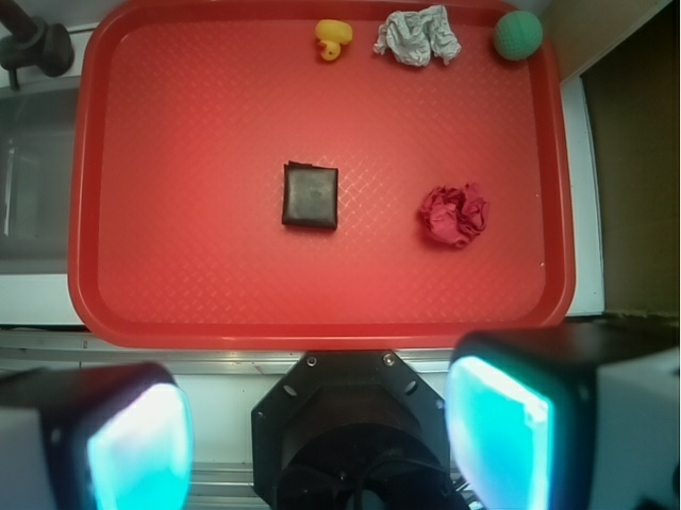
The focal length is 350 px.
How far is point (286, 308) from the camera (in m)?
0.281
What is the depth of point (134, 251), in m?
0.279
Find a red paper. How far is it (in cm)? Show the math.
Location: (452, 211)
Edge pixels: (423, 220), (488, 213)
Size in pixels = √((488 − 423)² + (220 − 213)²) = 65 px
Physical size ≈ 4.5 cm
Depth = focal length × physical size ÷ size in pixels = 350 × 4.5 ÷ 65 = 24.2 cm
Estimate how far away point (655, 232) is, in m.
0.243
